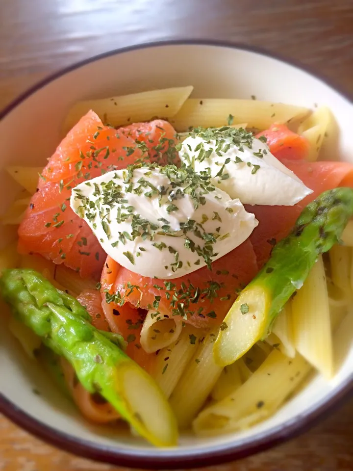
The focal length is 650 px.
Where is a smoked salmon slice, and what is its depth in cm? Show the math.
Pixel: (58, 186)
Edge pixels: (50, 259), (100, 121)
Apparent span = sqrt((100 - 50)**2 + (259 - 121)**2) = 147 px
Real span ~ 4.6 cm
Depth = focal length * real span / apparent span = 650 * 4.6 / 147 = 20.3 cm
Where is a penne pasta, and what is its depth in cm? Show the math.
Pixel: (236, 110)
Edge pixels: (169, 119), (308, 112)
Apparent span = sqrt((308 - 169)**2 + (119 - 112)**2) = 139 px
Real span ~ 4.8 cm
Depth = focal length * real span / apparent span = 650 * 4.8 / 139 = 22.4 cm
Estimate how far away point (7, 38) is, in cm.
28.0
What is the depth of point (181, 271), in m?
0.186
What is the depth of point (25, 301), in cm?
18.7
